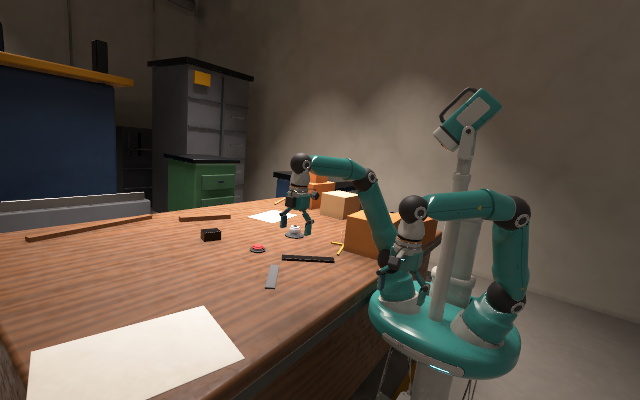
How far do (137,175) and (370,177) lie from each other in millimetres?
5132

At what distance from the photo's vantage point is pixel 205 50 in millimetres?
6439

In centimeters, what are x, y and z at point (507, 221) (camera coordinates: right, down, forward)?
(48.4, 5.5, 78.6)

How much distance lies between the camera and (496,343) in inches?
38.50

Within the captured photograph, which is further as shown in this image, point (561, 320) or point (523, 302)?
point (561, 320)

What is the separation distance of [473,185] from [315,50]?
10.345 ft

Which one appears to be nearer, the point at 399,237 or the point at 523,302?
the point at 399,237

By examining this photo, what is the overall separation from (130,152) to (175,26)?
2.99 metres

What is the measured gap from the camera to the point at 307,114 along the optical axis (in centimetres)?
506.3

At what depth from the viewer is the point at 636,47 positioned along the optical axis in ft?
9.26

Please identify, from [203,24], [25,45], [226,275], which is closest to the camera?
[226,275]

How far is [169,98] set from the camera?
14.907 feet

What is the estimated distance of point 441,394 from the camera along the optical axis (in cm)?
131.7

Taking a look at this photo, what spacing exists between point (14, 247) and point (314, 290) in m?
1.30

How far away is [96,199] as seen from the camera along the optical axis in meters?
3.30

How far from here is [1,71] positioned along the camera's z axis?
2.97m

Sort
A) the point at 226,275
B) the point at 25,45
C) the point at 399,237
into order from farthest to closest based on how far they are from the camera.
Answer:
the point at 25,45 > the point at 226,275 > the point at 399,237

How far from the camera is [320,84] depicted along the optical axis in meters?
4.86

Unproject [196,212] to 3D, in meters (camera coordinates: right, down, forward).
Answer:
(-0.874, 0.088, 2.155)

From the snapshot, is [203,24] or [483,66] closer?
[483,66]

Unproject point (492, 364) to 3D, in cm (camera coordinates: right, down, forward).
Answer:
(53.3, 50.8, 94.0)

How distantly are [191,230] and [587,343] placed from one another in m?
3.26

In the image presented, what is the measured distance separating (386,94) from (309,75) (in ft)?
4.68
